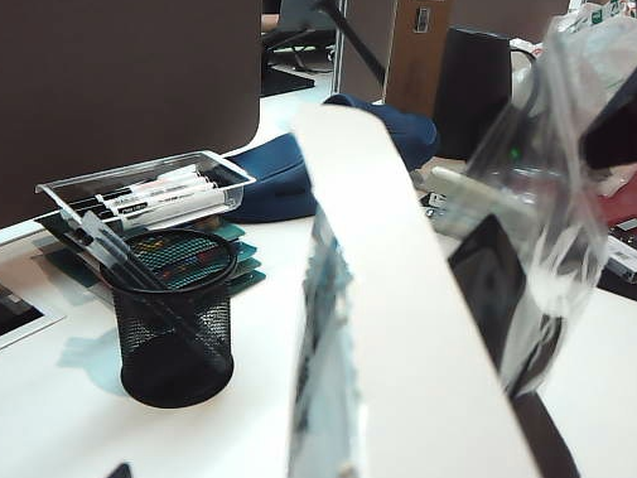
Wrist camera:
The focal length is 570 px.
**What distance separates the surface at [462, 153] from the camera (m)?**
~0.870 m.

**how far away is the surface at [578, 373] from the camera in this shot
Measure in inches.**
~18.0 in.

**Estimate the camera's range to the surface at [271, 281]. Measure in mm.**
~546 mm.

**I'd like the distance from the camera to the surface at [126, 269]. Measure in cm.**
~37.4 cm.

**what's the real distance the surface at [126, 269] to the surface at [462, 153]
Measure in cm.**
~62.0 cm.

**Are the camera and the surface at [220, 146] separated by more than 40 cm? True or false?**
True.

